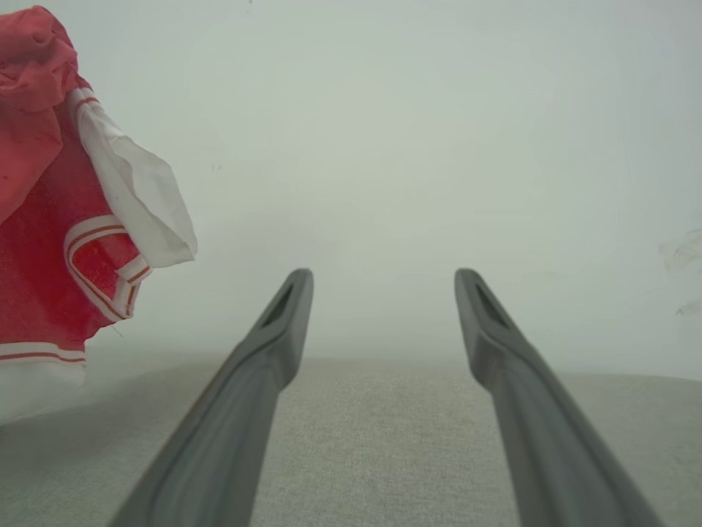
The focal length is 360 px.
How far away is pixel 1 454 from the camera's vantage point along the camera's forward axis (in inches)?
13.01

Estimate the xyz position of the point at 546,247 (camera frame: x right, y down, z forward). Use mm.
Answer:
(301, -26, 523)

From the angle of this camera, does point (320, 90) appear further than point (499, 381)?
Yes

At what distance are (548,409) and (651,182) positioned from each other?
0.58 metres

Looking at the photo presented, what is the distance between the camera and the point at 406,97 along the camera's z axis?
51.6 cm

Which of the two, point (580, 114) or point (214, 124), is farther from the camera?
point (214, 124)

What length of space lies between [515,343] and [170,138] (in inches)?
27.16

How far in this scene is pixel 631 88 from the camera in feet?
1.45

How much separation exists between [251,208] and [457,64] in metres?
0.40

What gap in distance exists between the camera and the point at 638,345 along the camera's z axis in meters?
0.53

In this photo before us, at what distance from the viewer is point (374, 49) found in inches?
20.06

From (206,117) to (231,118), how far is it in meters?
0.04

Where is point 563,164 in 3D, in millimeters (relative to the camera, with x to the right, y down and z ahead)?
(307, -144, 487)

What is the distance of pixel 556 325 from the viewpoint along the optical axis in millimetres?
552

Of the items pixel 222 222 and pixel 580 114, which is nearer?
pixel 580 114

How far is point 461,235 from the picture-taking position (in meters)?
0.55

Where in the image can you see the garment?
(1, 220)

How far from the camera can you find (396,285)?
598 mm
